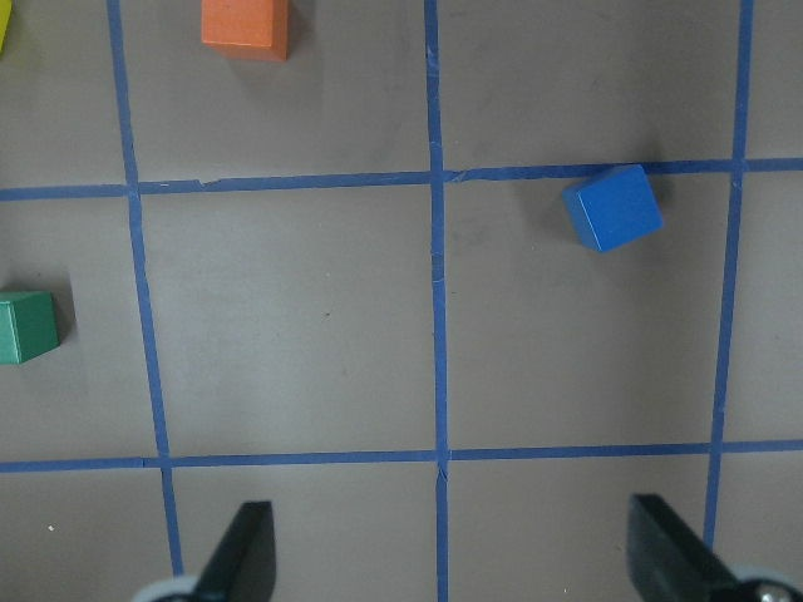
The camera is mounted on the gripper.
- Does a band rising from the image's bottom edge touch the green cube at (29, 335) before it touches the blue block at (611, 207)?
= yes
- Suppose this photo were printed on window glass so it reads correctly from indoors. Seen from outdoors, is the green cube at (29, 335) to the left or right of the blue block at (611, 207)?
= right
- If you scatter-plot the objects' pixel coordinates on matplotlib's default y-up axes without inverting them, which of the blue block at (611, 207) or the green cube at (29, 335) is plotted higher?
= the green cube
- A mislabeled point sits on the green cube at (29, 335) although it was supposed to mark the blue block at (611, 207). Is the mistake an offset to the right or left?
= left
